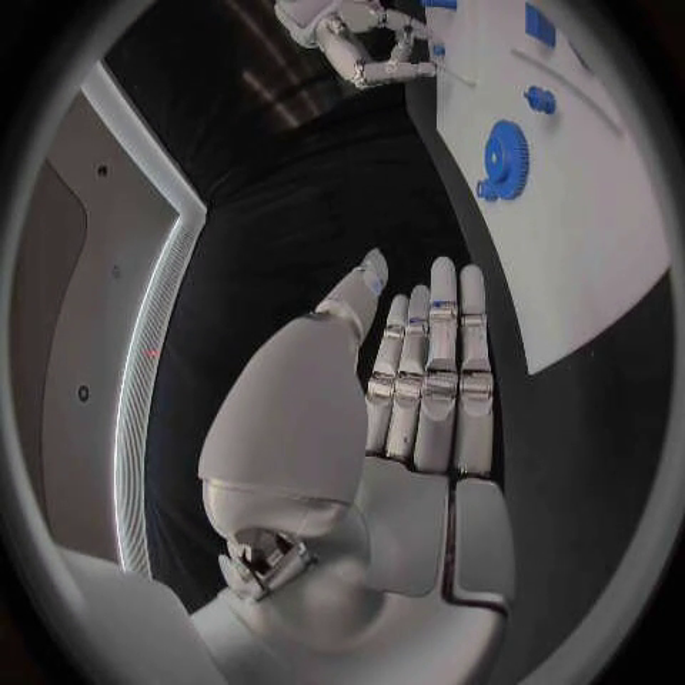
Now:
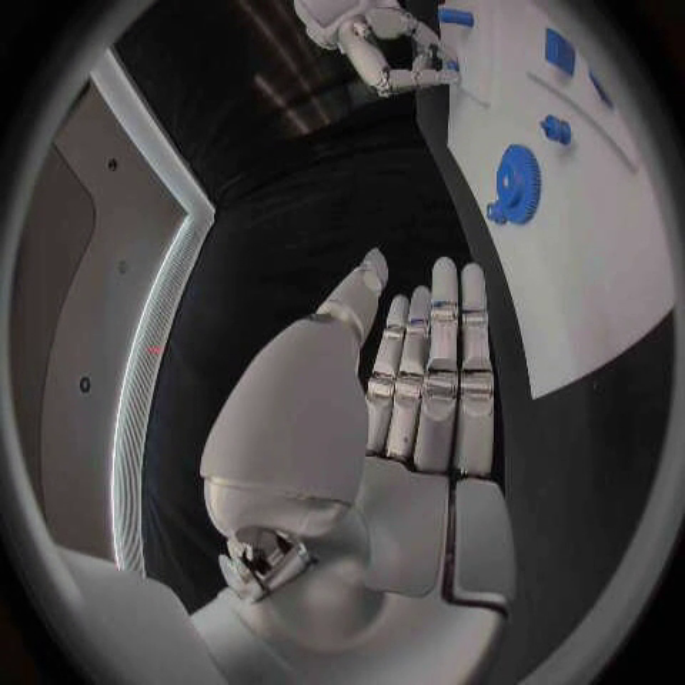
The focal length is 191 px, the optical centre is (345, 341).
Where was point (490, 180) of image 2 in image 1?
[478, 158]
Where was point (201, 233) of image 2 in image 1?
[194, 233]
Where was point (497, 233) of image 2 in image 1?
[488, 211]
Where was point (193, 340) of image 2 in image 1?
[190, 341]
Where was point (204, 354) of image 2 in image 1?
[201, 354]
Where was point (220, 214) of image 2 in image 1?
[212, 213]
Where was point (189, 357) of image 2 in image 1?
[186, 358]
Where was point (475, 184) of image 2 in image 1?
[465, 165]
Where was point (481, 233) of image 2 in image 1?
[473, 214]
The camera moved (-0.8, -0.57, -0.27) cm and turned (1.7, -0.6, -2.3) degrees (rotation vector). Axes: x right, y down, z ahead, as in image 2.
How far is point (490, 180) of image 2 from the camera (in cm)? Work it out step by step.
Same point in image 1: (478, 158)
Lens distortion: too large to triangulate
Depth ≈ 16.9 cm
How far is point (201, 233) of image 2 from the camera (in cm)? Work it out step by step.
Same point in image 1: (194, 233)
Lens distortion: too large to triangulate
Depth ≈ 132.2 cm
